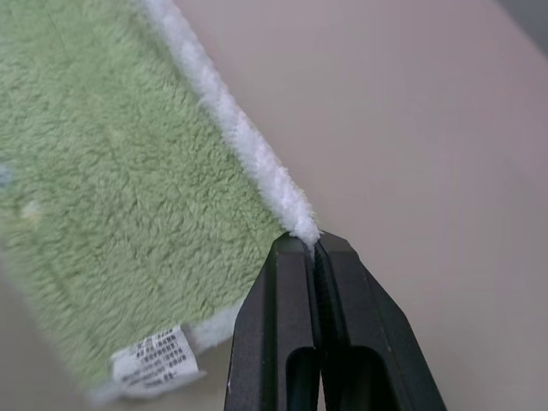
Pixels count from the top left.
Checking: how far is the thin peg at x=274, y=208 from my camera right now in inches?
not in this picture
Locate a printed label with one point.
x=157, y=355
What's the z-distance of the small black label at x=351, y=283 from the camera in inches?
not in this picture
